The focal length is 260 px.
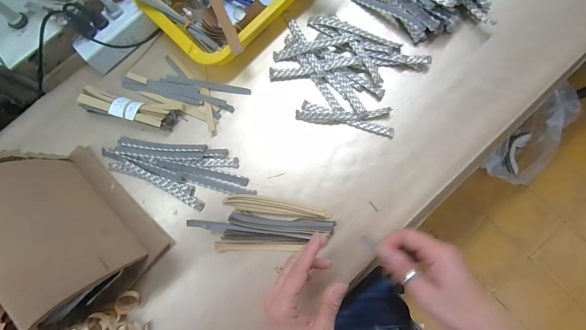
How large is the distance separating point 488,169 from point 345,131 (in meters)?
0.86

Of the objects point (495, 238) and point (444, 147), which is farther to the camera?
point (495, 238)

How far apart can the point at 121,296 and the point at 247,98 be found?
0.32 metres

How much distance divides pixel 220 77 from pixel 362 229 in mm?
308

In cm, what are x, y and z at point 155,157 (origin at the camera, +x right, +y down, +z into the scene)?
(-20.0, -1.2, 38.0)

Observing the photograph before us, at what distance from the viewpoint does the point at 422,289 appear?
257mm

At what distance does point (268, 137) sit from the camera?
0.38 m

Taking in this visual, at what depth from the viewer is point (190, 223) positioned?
0.36 metres

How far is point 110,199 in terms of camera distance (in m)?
0.36

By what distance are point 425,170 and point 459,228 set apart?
2.528ft

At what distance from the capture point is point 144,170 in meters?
0.38

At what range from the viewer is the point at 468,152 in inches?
13.87

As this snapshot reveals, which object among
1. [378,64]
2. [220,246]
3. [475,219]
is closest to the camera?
[220,246]

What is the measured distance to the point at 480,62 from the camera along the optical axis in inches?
14.92

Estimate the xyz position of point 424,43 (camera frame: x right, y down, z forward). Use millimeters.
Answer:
(194, -179, 387)

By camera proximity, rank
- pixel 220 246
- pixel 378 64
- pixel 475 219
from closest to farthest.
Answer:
pixel 220 246 → pixel 378 64 → pixel 475 219

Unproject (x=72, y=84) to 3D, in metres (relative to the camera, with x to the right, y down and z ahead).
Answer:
(-0.355, -0.130, 0.421)

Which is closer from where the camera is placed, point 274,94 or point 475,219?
point 274,94

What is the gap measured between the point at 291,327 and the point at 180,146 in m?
0.28

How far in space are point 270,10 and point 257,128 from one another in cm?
17.2

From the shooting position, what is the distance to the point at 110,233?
33.3cm

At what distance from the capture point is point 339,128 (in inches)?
14.92

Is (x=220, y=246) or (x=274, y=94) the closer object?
(x=220, y=246)
